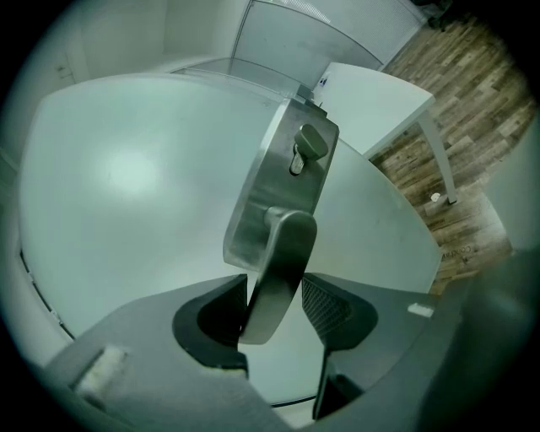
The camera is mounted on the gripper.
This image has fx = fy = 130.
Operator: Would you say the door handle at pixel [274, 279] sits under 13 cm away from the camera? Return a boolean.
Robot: True
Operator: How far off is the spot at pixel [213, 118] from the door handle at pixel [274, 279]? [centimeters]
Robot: 83.1 cm
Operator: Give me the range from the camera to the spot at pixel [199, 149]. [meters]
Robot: 0.479 m
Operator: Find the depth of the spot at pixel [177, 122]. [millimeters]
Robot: 486 mm
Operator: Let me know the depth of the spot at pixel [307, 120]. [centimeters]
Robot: 12.7 cm
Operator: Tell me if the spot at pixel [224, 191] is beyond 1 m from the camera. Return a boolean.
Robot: False
